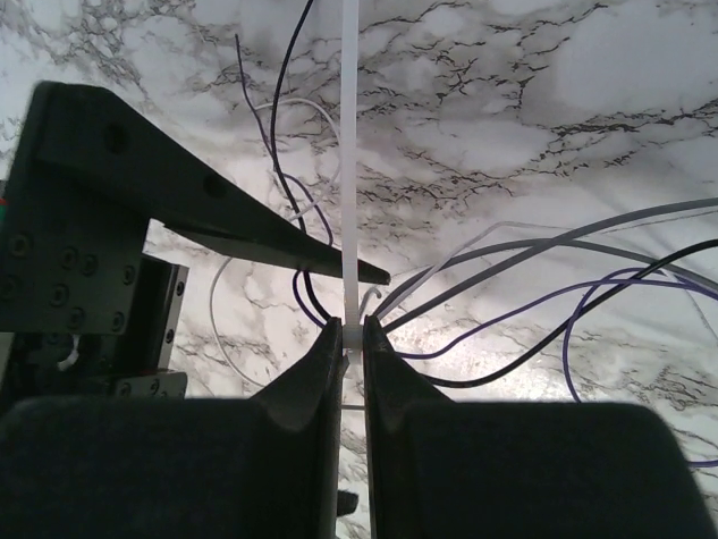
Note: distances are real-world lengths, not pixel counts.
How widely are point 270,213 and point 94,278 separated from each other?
0.183 feet

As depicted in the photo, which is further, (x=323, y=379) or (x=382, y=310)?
(x=382, y=310)

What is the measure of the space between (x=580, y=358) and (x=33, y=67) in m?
0.579

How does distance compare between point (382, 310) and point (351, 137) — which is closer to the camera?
point (351, 137)

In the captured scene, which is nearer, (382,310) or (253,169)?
(382,310)

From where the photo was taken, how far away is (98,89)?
0.348 ft

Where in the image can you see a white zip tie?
[349, 166]

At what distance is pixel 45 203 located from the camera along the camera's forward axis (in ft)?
0.357

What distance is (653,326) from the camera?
0.647 ft

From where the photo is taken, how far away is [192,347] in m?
0.405

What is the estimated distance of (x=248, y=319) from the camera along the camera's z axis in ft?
1.156

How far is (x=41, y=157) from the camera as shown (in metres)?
0.102

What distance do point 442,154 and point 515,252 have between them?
0.064m

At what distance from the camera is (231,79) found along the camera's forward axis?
0.311 m

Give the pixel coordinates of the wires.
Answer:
(394, 301)

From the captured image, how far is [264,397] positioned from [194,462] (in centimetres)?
5.1

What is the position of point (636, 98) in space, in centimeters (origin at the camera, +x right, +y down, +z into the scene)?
(11.7, -7.2, 18.5)

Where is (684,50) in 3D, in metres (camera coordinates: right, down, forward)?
(0.128, -0.086, 0.173)

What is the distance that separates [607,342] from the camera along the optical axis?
20.9 centimetres
